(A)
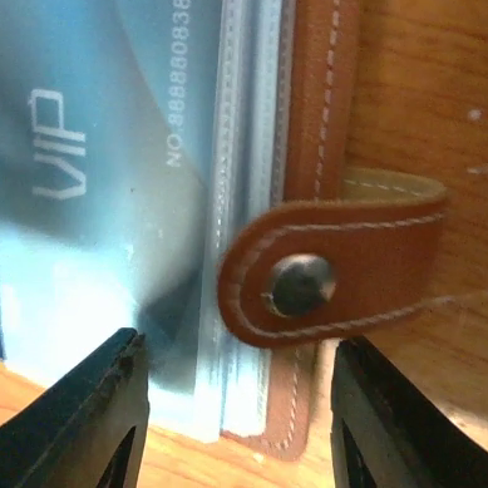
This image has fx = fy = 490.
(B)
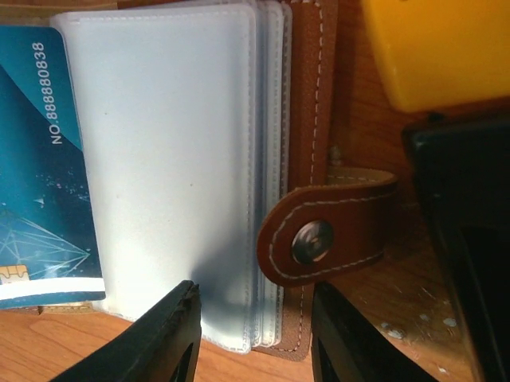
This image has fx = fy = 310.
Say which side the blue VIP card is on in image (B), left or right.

left

